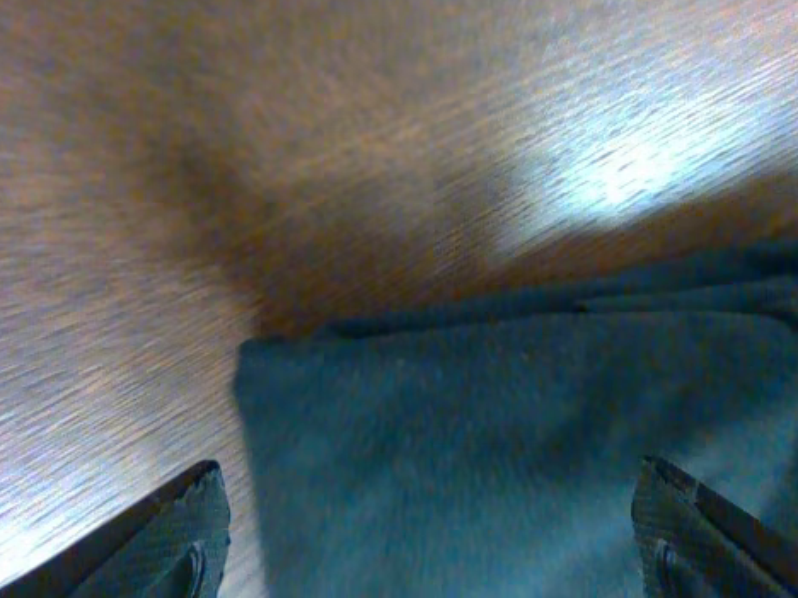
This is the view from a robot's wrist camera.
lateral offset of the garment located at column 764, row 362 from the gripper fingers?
Close to 4 in to the right.
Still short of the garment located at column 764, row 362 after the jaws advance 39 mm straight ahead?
yes
